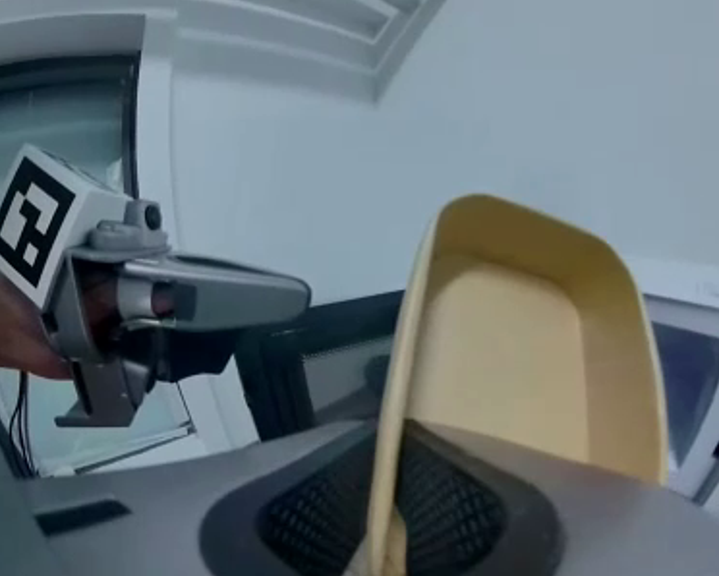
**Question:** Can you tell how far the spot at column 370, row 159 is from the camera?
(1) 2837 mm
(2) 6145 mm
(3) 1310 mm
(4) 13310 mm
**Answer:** 3

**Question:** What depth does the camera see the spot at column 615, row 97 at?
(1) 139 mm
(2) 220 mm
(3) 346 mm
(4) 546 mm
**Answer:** 4

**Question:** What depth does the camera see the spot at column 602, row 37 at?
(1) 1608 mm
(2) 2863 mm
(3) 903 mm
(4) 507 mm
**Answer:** 4

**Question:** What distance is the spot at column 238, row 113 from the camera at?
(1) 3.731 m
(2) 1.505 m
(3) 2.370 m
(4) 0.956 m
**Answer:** 4

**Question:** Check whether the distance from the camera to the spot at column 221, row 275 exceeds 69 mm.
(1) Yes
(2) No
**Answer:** 1

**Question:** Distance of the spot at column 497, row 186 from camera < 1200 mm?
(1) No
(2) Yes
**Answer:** 2

